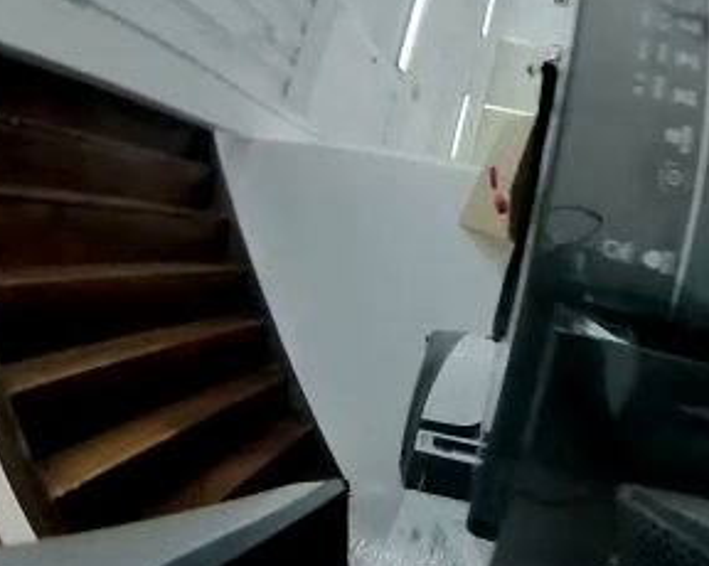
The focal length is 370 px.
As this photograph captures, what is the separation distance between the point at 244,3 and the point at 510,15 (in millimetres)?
4385

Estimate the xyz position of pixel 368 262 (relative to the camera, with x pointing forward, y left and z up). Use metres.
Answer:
(1.755, -0.060, 0.097)

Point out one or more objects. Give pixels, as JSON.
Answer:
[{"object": "drawer", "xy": [550, 520]}]

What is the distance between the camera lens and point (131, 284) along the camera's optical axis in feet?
4.405

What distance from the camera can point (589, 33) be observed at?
7.16 inches

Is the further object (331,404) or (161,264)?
(331,404)

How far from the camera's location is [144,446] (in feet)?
3.623

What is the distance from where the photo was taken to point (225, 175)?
1982mm

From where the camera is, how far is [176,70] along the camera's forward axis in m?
1.543

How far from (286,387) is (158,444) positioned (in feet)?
2.527

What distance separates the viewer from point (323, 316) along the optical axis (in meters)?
1.820

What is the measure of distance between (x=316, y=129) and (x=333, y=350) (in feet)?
5.752

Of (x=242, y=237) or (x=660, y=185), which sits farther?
(x=242, y=237)

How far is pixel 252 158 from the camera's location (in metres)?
1.987

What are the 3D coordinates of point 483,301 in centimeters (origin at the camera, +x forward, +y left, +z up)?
(156.4, -55.5, -7.7)

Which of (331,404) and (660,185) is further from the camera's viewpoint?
(331,404)

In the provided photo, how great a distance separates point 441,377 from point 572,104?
3.395ft

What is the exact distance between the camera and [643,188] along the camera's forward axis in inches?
6.73
